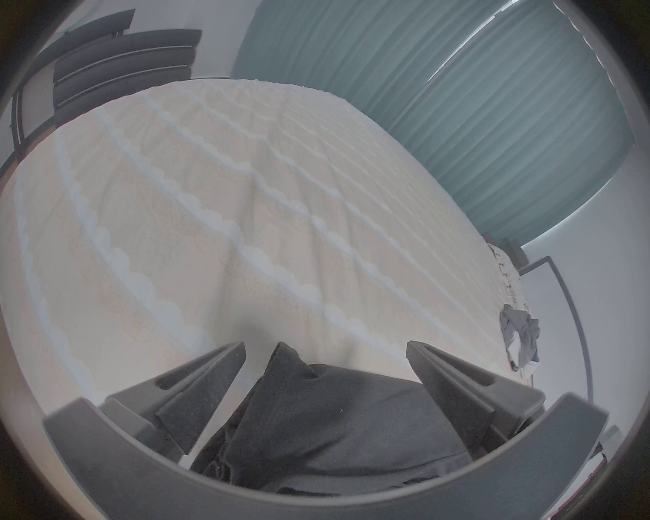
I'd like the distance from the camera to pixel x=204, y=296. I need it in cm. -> 10.6 cm
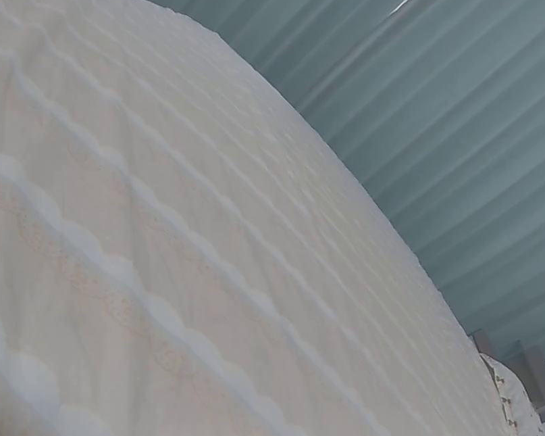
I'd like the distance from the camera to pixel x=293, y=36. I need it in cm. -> 133.2 cm
